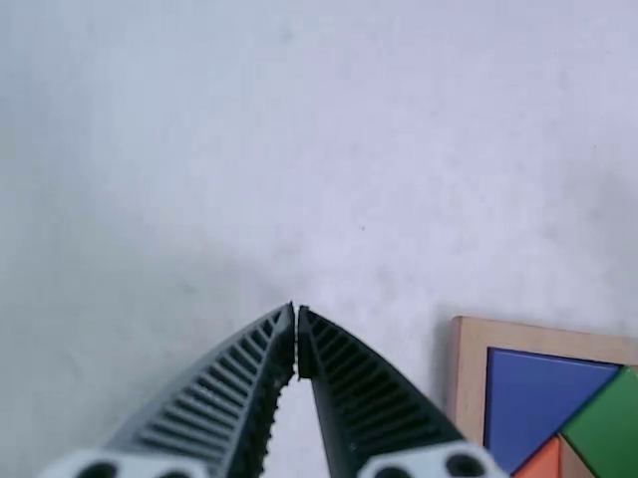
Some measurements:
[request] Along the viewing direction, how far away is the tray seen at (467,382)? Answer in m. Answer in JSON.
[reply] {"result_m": 0.149}
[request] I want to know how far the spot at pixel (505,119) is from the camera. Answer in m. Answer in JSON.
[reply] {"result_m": 0.178}
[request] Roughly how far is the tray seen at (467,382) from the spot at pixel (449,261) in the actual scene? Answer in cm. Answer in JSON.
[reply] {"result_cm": 4.2}
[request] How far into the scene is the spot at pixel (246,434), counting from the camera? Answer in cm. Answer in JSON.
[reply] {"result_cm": 8.9}
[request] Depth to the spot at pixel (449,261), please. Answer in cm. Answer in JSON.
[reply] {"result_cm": 16.4}
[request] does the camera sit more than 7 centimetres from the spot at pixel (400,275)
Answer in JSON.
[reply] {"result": true}
